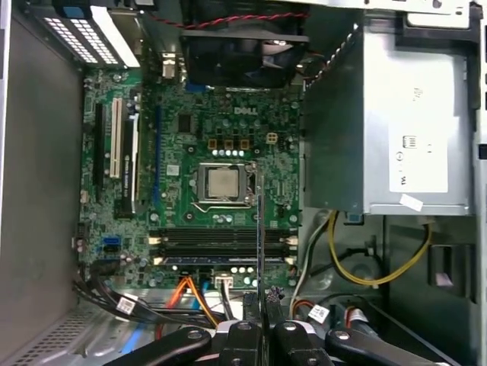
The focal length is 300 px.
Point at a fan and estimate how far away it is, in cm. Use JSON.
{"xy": [244, 52], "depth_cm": 23.4}
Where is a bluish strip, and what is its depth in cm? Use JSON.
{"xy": [129, 342], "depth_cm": 24.9}
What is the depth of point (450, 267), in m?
0.215
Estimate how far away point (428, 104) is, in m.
0.215
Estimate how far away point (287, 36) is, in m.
0.206
